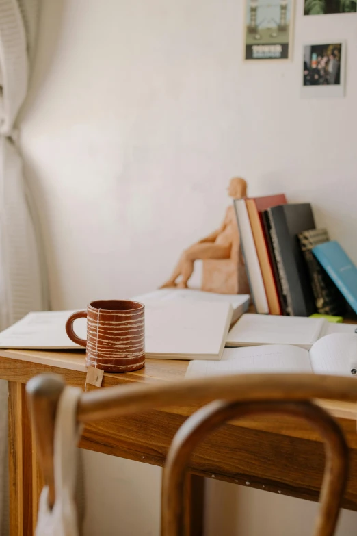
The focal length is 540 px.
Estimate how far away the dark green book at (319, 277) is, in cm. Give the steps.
Edges: (311, 229), (334, 315)
Real size: about 19.1 cm
Size in the image = sqrt((334 - 311)^2 + (315 - 229)^2) = 89 px
Distance from the camera = focal length * real size / size in the image = 540 * 19.1 / 89 = 115.9 cm
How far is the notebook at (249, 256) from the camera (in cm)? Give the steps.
Edges: (237, 199), (263, 314)
Real size: about 25.3 cm
Size in the image = sqrt((263 - 237)^2 + (314 - 199)^2) = 118 px
Distance from the camera = focal length * real size / size in the image = 540 * 25.3 / 118 = 115.8 cm
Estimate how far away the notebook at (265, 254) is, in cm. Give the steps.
Edges: (265, 196), (278, 314)
Real size: about 25.4 cm
Size in the image = sqrt((278 - 265)^2 + (314 - 196)^2) = 119 px
Distance from the camera = focal length * real size / size in the image = 540 * 25.4 / 119 = 115.3 cm
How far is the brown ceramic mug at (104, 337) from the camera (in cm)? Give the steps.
Edges: (66, 331), (144, 331)
Real size: about 11.6 cm
Size in the image = 144 - 66 = 78 px
Distance from the camera = focal length * real size / size in the image = 540 * 11.6 / 78 = 80.3 cm
